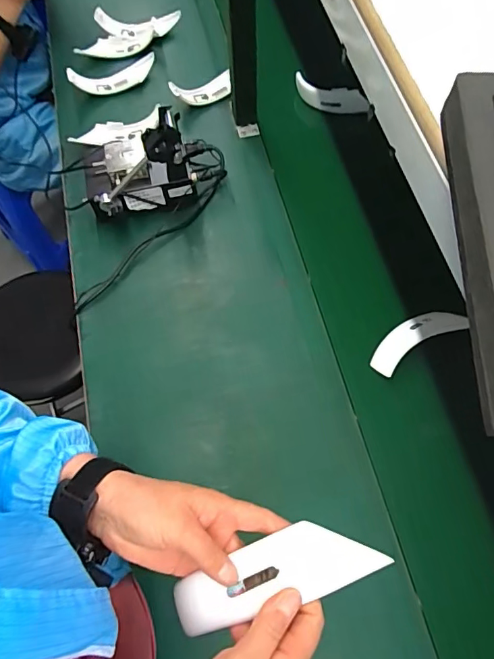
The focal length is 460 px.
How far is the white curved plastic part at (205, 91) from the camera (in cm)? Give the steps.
Edges: (170, 91), (230, 78)
Physical size ~ 12.3 cm
Size in the image = sqrt((230 - 170)**2 + (91 - 78)**2) = 61 px
Depth = focal length * physical size / size in the image = 460 * 12.3 / 61 = 92.8 cm
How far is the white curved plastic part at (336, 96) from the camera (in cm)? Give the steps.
Edges: (295, 85), (369, 108)
Physical size ~ 15.5 cm
Size in the image = sqrt((369 - 295)**2 + (108 - 85)**2) = 77 px
Depth = focal length * physical size / size in the image = 460 * 15.5 / 77 = 92.6 cm
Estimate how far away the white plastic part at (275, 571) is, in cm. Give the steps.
Edges: (182, 629), (363, 544)
Physical size ~ 14.9 cm
Size in the image = sqrt((363 - 182)**2 + (629 - 544)**2) = 200 px
Depth = focal length * physical size / size in the image = 460 * 14.9 / 200 = 34.3 cm
